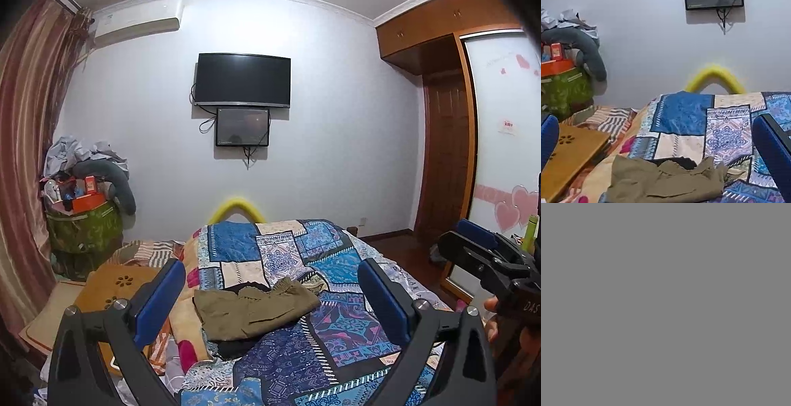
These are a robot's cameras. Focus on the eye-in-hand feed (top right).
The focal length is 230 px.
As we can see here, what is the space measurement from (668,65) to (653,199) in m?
1.30

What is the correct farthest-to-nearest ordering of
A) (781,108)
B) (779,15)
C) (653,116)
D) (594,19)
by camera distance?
(594,19) → (779,15) → (653,116) → (781,108)

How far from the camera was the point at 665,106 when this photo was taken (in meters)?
0.94

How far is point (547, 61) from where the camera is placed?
4.809ft

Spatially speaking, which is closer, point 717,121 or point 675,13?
point 717,121

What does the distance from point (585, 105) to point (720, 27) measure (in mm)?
1213

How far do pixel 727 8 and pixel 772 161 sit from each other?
1485mm

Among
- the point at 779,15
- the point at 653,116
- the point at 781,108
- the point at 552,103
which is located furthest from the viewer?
the point at 552,103

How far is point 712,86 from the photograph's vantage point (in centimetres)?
165.9

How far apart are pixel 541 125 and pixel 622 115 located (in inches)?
43.24

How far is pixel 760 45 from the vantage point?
4.859 ft

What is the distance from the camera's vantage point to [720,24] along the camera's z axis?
149.7cm

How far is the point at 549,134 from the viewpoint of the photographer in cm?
10.7

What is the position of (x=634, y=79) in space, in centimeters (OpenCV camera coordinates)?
(-25.0, -16.9, 182.0)

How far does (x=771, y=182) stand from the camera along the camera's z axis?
0.48m

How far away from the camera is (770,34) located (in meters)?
1.43

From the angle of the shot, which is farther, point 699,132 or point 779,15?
point 779,15

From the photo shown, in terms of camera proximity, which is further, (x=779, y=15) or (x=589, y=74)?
(x=589, y=74)

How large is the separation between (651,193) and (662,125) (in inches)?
14.61

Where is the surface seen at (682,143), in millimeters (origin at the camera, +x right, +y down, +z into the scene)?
(60, 151, 808)

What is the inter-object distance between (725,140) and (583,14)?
5.055 feet

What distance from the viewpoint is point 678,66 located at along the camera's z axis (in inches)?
66.36

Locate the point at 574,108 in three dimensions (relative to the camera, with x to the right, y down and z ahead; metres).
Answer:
(-0.677, 0.074, 1.640)
